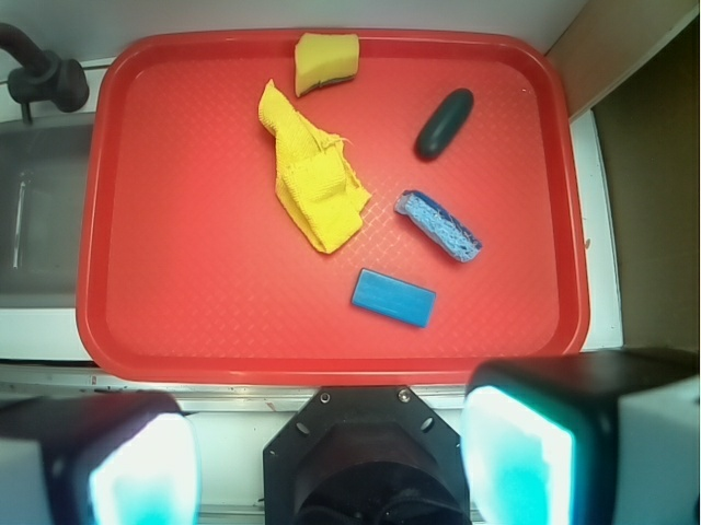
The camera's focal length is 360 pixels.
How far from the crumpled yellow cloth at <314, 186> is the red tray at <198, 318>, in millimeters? 139 millimetres
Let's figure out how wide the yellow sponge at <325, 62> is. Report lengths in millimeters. 53 millimetres
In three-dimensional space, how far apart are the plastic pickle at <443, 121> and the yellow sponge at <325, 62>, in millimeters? 108 millimetres
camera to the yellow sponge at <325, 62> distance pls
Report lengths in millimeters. 293 millimetres
